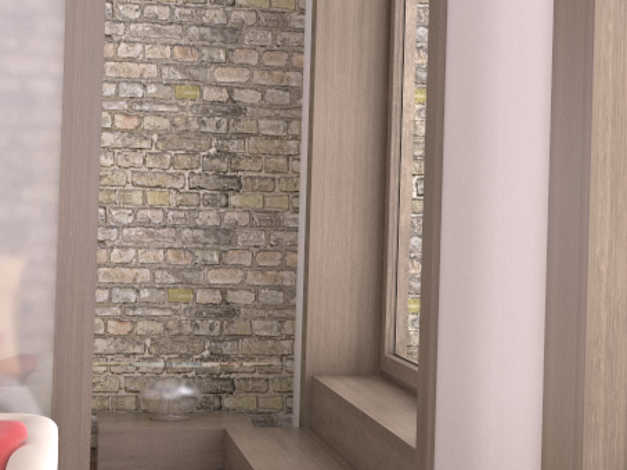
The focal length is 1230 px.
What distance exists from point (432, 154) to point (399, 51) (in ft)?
6.11

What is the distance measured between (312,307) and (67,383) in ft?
8.69

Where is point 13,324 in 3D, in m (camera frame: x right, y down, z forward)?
(-0.76, 0.23, 3.13)

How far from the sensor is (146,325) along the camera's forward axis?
237 inches

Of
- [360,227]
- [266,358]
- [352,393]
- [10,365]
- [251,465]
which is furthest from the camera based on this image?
[266,358]

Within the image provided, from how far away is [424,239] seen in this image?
12.9 feet

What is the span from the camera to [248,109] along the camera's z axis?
608 cm

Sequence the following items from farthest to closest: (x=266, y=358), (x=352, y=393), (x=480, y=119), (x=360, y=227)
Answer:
1. (x=266, y=358)
2. (x=360, y=227)
3. (x=352, y=393)
4. (x=480, y=119)

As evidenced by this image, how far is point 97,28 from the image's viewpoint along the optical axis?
314 centimetres

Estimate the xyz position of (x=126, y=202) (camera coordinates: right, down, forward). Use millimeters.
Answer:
(-908, -160, 5980)

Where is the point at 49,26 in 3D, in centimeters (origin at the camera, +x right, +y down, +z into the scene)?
(-68, -53, 313)

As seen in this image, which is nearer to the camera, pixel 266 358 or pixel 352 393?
pixel 352 393

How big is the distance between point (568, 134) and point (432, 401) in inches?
42.0

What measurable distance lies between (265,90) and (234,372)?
1409 mm

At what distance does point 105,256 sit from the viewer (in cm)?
597

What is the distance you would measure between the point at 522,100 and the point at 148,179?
302cm

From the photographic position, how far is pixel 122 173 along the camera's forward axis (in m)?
5.97

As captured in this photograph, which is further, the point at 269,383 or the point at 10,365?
the point at 269,383

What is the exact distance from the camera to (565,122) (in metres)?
3.19

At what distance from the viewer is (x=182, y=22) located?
6.00 metres

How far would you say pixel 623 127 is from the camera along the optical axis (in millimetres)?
3297

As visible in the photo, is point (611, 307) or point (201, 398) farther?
point (201, 398)

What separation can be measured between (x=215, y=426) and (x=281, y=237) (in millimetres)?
1022
